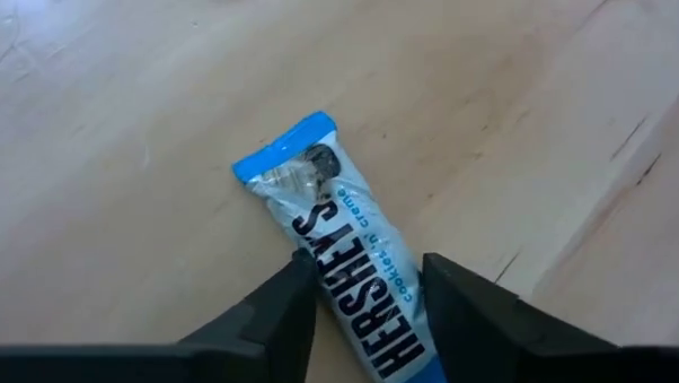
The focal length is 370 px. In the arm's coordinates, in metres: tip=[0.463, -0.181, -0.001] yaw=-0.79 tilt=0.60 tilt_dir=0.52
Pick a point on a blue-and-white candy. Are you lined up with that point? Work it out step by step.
Blue-and-white candy: pixel (345, 246)
Spot straight below the gripper: (370, 268)
Offset right in the image: about -0.010 m
Offset up in the image: about 0.006 m
Image right, in the arm's axes = (cos(yaw), sin(yaw)) = (cos(-0.79), sin(-0.79)) = (0.704, -0.710)
Image up, in the arm's axes = (-sin(yaw), cos(yaw)) = (0.710, 0.704)
Move = offset right * image right + offset up * image up = -0.010 * (0.704, -0.710) + 0.006 * (0.710, 0.704) = (-0.003, 0.011) m
Target = tip + move = (0.463, -0.181) + (-0.003, 0.011) = (0.460, -0.170) m
Distance to move = sqrt((-0.003)^2 + 0.011^2) = 0.011 m
Lined up (within 0.02 m)? 0.011 < 0.02, so yes
